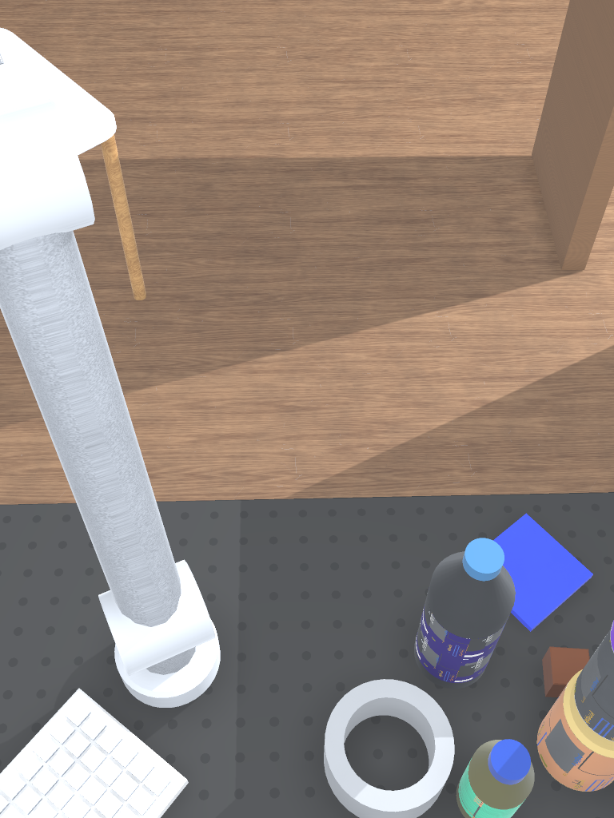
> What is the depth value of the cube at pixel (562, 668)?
0.82m
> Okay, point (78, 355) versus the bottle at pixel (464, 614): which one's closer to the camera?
point (78, 355)
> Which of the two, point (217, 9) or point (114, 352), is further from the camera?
point (217, 9)
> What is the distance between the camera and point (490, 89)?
2.48m
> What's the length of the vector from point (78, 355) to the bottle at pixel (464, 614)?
0.37m
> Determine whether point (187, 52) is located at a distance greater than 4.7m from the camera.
no
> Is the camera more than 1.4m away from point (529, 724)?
no
